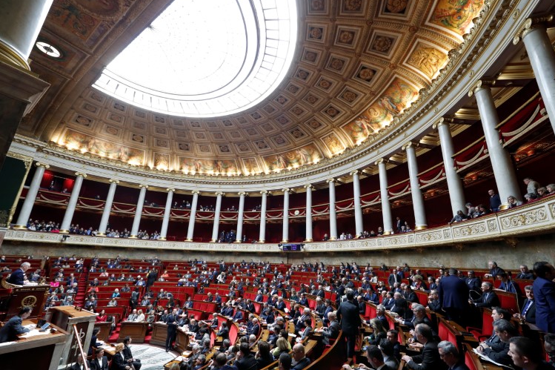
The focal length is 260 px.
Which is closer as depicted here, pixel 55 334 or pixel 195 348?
pixel 55 334

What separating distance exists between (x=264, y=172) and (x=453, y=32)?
707 inches

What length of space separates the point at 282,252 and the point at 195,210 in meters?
9.88

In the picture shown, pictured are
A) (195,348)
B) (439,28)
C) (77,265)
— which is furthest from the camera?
(77,265)

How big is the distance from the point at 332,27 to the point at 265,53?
16.6 ft

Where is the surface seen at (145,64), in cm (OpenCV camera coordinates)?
(-1000, -911, 2004)

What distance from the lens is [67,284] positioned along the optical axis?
1393 centimetres

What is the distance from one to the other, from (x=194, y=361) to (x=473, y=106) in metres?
14.6

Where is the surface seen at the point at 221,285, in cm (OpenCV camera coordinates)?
(-326, 591, 1518)

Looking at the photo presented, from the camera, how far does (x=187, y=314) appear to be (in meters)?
11.3

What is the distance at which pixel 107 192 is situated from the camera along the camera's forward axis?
85.1 ft

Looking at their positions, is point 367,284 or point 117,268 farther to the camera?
point 117,268

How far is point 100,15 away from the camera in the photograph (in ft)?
41.3

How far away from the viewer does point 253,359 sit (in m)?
4.14

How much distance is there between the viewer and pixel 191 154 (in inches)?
1032

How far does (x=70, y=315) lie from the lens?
621 centimetres

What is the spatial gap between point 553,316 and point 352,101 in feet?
53.1

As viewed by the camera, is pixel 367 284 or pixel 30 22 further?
pixel 367 284

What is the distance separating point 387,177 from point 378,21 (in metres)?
10.5

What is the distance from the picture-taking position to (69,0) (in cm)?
1213

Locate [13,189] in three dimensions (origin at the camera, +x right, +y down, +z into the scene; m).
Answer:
(-16.97, 0.30, 17.08)

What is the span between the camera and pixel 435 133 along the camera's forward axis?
14023 mm

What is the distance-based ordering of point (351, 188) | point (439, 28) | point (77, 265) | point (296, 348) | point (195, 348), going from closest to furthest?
point (296, 348)
point (195, 348)
point (439, 28)
point (77, 265)
point (351, 188)
